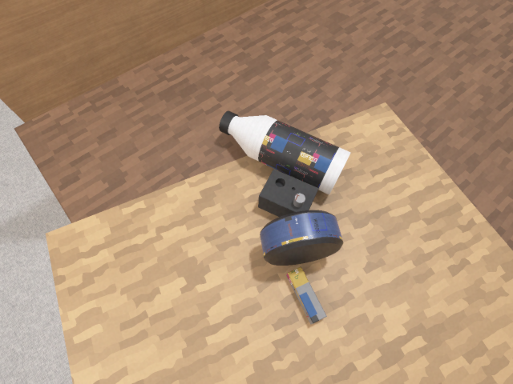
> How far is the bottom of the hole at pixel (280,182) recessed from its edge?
Approximately 0.4 inches
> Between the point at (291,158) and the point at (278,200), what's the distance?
Approximately 2.1 inches
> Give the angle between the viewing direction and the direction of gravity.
Approximately 27°
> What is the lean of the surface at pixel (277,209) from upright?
Approximately 1°
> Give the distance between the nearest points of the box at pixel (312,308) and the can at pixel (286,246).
Approximately 0.2 inches
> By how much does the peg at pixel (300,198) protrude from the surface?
Approximately 0.5 inches
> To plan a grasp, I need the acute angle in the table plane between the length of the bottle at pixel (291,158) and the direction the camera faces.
Approximately 63°
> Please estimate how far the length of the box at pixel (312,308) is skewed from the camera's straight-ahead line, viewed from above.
Approximately 27°
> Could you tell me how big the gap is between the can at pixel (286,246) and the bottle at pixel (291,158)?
Approximately 1.7 inches
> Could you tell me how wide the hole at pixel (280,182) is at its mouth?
Approximately 0.5 inches
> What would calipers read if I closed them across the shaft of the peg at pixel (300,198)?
Approximately 0.5 inches
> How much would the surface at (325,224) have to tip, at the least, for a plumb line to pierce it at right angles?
Approximately 28°
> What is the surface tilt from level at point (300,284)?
Approximately 0°
